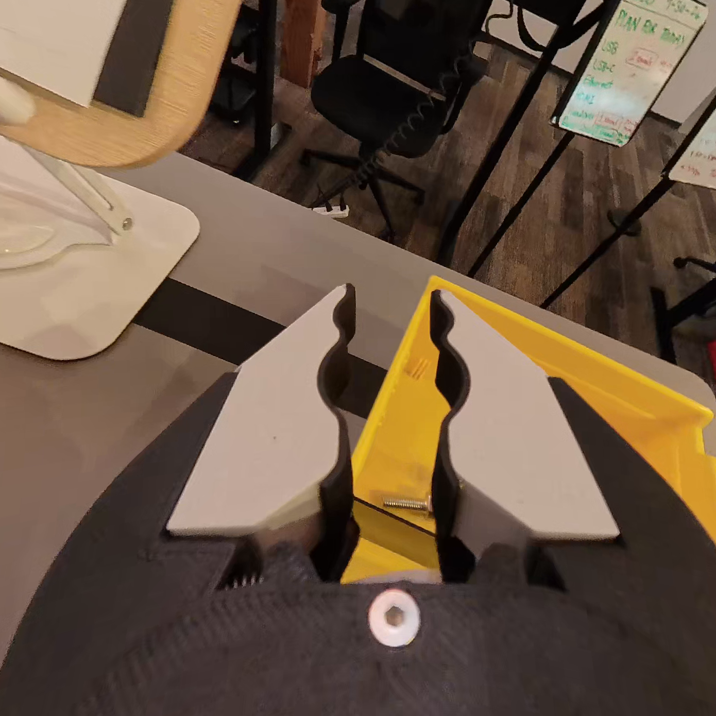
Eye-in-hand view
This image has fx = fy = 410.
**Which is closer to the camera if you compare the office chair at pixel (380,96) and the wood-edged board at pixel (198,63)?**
wood-edged board

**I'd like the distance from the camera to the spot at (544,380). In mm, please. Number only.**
91

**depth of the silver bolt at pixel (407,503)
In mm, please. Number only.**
295

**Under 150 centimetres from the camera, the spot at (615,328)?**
no

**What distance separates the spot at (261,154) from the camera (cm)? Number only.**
204.2

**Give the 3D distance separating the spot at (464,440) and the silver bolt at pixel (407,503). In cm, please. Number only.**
23.3

